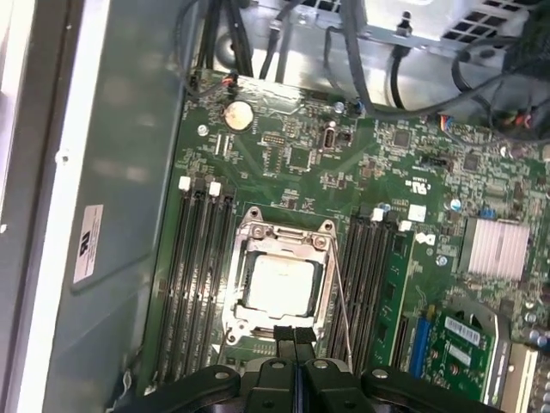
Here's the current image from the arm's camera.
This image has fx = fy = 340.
Please give distance of the spot at pixel [198, 134] from the spot at pixel [408, 280]. [cm] Leave out the unit.
=> 19.4
What's the range from the camera to the spot at pixel [198, 134] (cm)? Leave out the unit.
=> 24.7
In this picture, how far from the camera is the spot at pixel [531, 356] (cm)? Leave out the unit.
=> 26.0
What distance is the spot at pixel [394, 120] from the camera at (cm)? Leave out the unit.
=> 25.8
How far is the spot at pixel [353, 94] from where the picture was taken (cm)? Leave out the unit.
=> 26.9
Can you tell how far the spot at pixel [408, 280] is from the camera (cm)? Leave out the unit.
=> 26.4
Given 50cm, is the spot at pixel [442, 290] nearer the camera than that?
=> Yes
